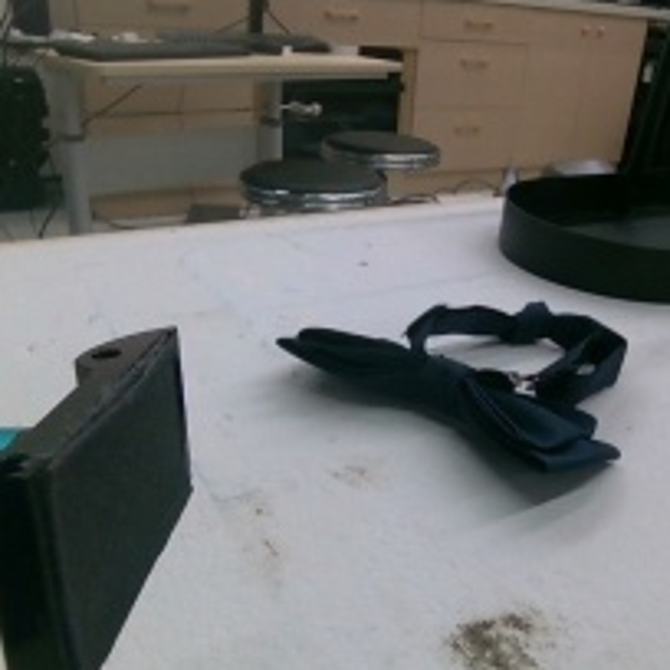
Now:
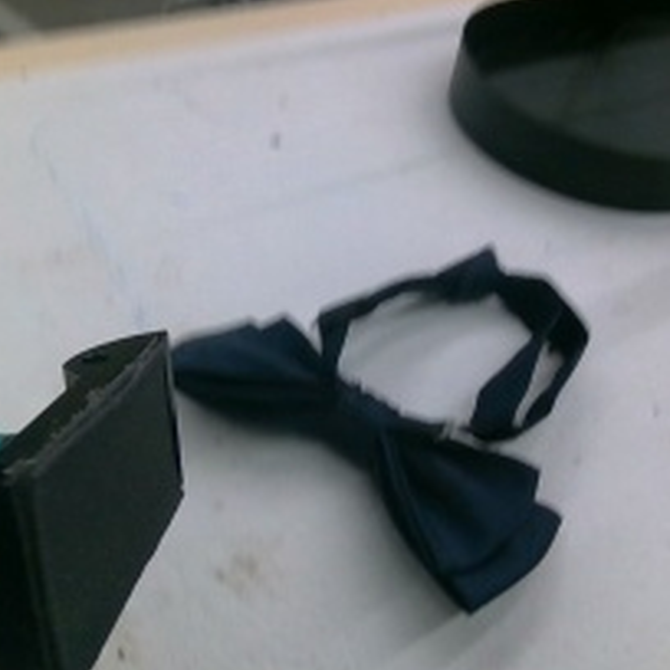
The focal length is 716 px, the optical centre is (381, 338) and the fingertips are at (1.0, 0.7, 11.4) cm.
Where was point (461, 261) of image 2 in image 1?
[518, 310]
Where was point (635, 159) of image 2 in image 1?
[651, 249]
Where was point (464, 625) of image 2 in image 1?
[545, 509]
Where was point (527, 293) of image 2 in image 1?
[572, 328]
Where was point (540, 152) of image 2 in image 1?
[573, 259]
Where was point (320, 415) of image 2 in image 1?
[413, 372]
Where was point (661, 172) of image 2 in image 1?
out of view
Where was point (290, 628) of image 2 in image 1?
[396, 506]
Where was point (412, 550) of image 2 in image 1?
[497, 442]
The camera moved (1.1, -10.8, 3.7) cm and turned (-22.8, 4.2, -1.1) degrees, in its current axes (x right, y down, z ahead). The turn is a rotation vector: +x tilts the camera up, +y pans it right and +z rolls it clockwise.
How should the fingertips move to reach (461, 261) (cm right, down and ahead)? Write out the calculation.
Match in image 1: (518, 310)
Lens distortion: small
With the camera's turn undone = (518, 310) rotated by (22.8, -4.2, 1.1) degrees = (478, 8)
Parallax in y = 8 - 261 = -253 px
Pixels from centre = 8 - 338 = -330 px
Depth = (focal length · move down - pixels from centre · move ahead) / parallax = (716 · (-10.8) - (-330) · 3.7) / (-253) = (-7732.8 - (-1221)) / (-253) = -6511.8 / (-253) = 25.7 cm
Right of the camera = (x - centre x) · depth / focal length = (461 - 381) · 25.7 / 716 = 2.9 cm
Down from the camera = (y - centre y) · depth / focal length = (261 - 338) · 25.7 / 716 = -2.8 cm
Offset = (right, down, depth) - fingertips = (2.9, -2.8, 25.7) - (1.0, 0.7, 11.4) = (1.9, -3.5, 14.3) cm
Between the fingers? no
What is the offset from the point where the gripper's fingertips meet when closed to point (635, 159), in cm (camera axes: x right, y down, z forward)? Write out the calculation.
Match in image 1: (651, 249)
Lens distortion: small
With the camera's turn undone = (651, 249) rotated by (22.8, -4.2, 1.1) degrees = (630, -61)
Parallax in y = -61 - 159 = -220 px
Pixels from centre = -61 - 338 = -399 px
Depth = (focal length · move down - pixels from centre · move ahead) / parallax = (716 · (-10.8) - (-399) · 3.7) / (-220) = (-7732.8 - (-1476.3)) / (-220) = -6256.5 / (-220) = 28.4 cm
Right of the camera = (x - centre x) · depth / focal length = (635 - 381) · 28.4 / 716 = 10.1 cm
Down from the camera = (y - centre y) · depth / focal length = (159 - 338) · 28.4 / 716 = -7.1 cm
Offset = (right, down, depth) - fingertips = (10.1, -7.1, 28.4) - (1.0, 0.7, 11.4) = (9.1, -7.8, 17.0) cm
Between the fingers? no
